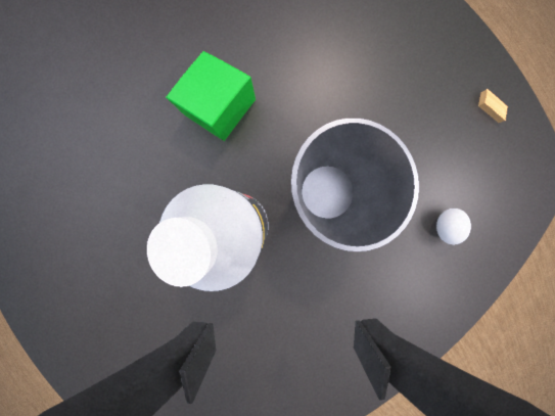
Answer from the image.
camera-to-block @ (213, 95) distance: 214 millimeters
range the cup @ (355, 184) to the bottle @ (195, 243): 189 millimeters
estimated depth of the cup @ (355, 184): 257 millimeters
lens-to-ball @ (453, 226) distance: 234 millimeters
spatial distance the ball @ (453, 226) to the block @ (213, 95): 262 millimeters
